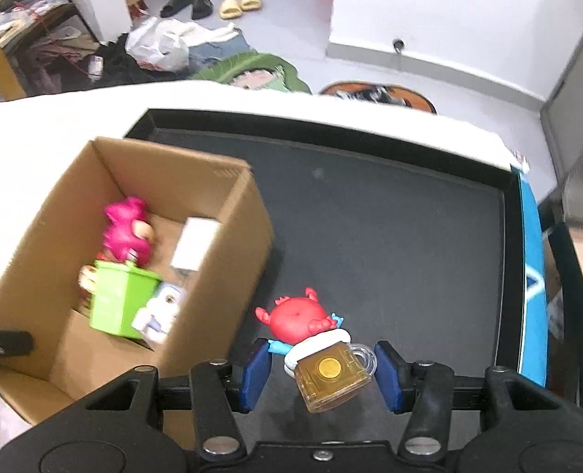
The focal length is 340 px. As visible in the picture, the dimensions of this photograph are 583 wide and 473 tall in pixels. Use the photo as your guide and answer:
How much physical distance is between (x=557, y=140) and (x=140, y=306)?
1.40m

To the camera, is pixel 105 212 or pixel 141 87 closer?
pixel 105 212

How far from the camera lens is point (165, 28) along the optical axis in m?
1.10

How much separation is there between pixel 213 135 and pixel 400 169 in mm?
207

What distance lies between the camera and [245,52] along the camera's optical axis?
1.27m

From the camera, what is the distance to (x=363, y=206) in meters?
0.31

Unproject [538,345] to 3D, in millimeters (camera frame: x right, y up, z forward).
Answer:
(210, -90, 226)

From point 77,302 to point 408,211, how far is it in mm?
315

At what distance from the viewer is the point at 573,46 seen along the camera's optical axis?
794 mm

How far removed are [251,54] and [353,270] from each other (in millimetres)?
1273

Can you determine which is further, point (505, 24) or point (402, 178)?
point (505, 24)

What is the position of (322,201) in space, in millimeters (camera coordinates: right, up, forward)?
(28, 32, 312)

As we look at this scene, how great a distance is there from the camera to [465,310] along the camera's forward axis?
25.0cm

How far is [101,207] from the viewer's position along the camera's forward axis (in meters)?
0.28

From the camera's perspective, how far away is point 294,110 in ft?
1.25

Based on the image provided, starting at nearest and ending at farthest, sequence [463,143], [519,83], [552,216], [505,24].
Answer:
[463,143] → [552,216] → [505,24] → [519,83]

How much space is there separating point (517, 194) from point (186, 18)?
1886 millimetres

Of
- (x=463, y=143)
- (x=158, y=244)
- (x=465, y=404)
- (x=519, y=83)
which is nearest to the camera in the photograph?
(x=465, y=404)

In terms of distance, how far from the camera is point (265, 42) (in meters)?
1.33

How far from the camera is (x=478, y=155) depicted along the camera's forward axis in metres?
0.33

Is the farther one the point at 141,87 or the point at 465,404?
the point at 141,87

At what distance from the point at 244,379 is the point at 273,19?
5.782ft

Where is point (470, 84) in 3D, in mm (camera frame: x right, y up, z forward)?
(699, 632, 1150)
